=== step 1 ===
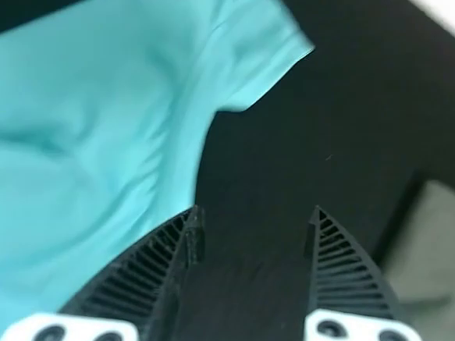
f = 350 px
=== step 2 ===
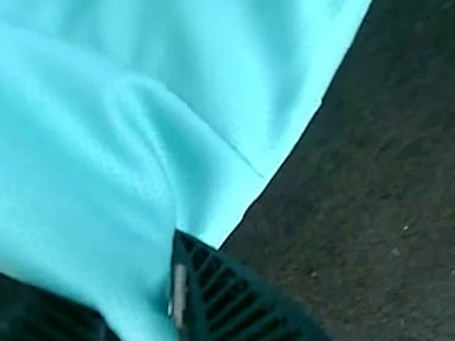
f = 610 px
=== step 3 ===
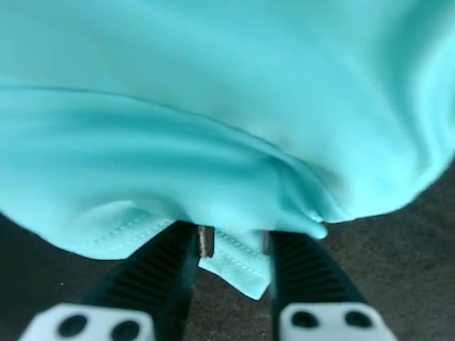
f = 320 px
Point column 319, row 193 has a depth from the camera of 116 mm.
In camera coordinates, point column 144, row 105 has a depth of 110 mm.
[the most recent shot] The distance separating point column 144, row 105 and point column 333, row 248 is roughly 92 mm.
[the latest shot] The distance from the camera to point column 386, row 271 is 134 mm.
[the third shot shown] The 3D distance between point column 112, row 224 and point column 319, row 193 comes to 84 mm.
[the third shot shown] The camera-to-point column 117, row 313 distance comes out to 75 mm.
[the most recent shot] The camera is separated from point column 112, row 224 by 133 mm.
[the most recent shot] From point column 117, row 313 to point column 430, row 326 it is 148 mm.
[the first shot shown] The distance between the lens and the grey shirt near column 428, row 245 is 268 mm.
